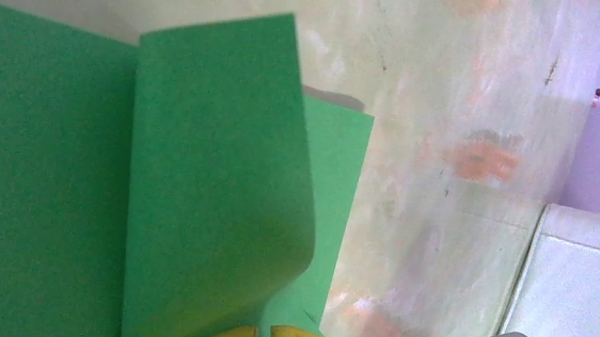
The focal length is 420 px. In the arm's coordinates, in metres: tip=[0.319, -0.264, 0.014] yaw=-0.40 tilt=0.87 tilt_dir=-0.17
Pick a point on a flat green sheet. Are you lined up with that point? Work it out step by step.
Flat green sheet: pixel (13, 210)
Going straight down, the gripper lands at: (263, 319)
Error right in the image ≈ -0.045 m
Error up in the image ≈ 0.040 m
Image right, in the arm's axes = (cos(yaw), sin(yaw)) = (cos(-0.40), sin(-0.40)) = (0.921, -0.389)
Image up, in the arm's axes = (-sin(yaw), cos(yaw)) = (0.389, 0.921)
Move = error right * image right + error up * image up = -0.045 * (0.921, -0.389) + 0.040 * (0.389, 0.921) = (-0.026, 0.054) m
New position = tip + move = (0.319, -0.264) + (-0.026, 0.054) = (0.293, -0.210) m
Length of the move = sqrt((-0.026)^2 + 0.054^2) = 0.060 m
Lined up (within 0.02 m)? 0.060 >= 0.02, so no
